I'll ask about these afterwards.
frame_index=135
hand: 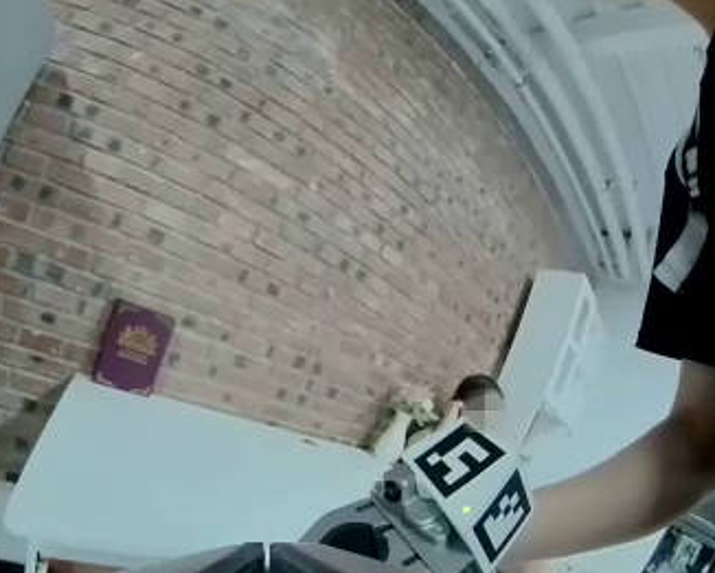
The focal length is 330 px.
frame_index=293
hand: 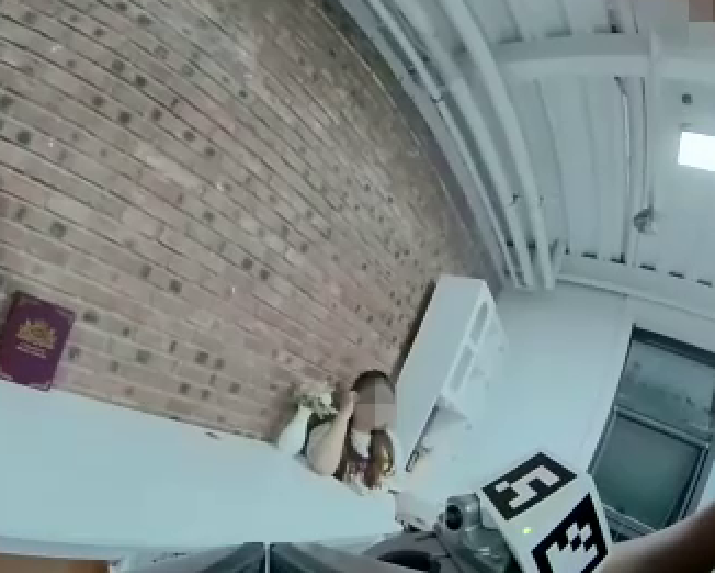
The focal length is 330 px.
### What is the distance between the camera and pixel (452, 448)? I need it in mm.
2143 millimetres

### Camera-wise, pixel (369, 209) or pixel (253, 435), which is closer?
pixel (253, 435)

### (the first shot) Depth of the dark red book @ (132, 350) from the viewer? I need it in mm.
669 millimetres

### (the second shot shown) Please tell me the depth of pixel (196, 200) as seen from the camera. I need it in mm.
930 millimetres

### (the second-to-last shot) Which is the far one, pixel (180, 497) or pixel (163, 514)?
pixel (180, 497)

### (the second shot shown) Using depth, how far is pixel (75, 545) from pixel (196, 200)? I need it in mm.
922 millimetres

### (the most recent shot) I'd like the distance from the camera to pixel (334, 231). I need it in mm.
1398 millimetres

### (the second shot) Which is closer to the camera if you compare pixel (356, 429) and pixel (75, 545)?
pixel (75, 545)

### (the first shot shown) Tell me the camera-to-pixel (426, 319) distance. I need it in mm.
1388 millimetres

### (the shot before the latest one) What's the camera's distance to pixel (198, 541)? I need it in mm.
298 millimetres

